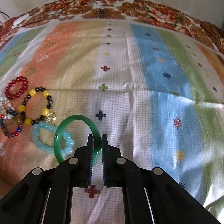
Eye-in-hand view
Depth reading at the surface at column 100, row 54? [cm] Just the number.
26.8

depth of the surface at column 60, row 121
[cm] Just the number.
18.0

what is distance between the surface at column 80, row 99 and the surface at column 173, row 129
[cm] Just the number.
17.3

